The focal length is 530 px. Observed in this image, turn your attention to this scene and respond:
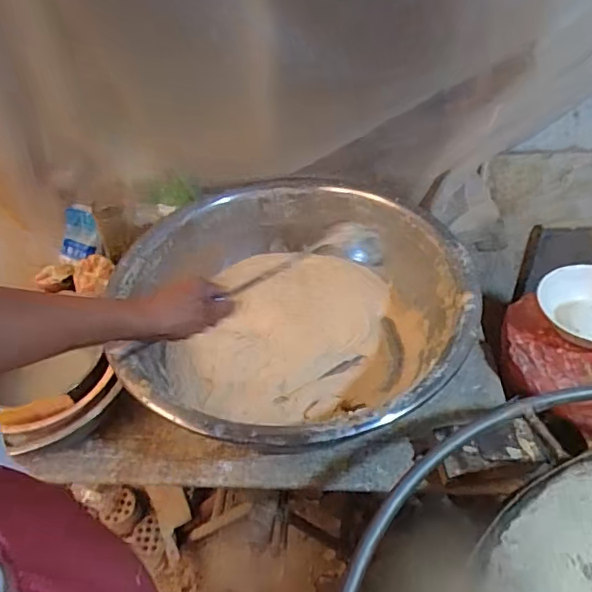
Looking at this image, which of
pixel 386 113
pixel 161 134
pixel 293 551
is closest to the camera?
pixel 386 113

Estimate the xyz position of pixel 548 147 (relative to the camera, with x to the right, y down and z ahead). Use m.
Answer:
(0.476, -0.280, 0.993)

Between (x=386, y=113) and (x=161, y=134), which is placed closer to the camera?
(x=386, y=113)

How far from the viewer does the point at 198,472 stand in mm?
828

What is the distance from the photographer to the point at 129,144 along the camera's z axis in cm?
106.0

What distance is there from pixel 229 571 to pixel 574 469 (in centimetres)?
101.1

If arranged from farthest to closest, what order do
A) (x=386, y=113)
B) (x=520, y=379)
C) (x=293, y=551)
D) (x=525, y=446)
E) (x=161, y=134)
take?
(x=293, y=551), (x=161, y=134), (x=386, y=113), (x=520, y=379), (x=525, y=446)

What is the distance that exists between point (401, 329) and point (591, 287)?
340mm

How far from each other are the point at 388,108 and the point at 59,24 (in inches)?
23.66

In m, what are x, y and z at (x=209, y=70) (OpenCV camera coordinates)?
(-0.167, -0.435, 1.020)

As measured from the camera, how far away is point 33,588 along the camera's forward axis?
236 millimetres

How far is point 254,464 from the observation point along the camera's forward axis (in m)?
0.840

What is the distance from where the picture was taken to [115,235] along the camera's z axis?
3.725 ft

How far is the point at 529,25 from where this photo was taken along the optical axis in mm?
836

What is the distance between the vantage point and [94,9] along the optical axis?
0.920m

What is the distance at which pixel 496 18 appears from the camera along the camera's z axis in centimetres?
82.8

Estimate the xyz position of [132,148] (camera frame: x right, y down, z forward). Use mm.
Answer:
(-330, -298, 1066)

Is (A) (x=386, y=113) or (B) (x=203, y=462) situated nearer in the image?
(B) (x=203, y=462)

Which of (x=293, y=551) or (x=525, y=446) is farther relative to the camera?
(x=293, y=551)

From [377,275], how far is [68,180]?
0.685 m

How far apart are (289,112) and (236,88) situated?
115 mm

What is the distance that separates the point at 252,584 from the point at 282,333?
2.325ft

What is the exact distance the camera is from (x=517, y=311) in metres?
0.970
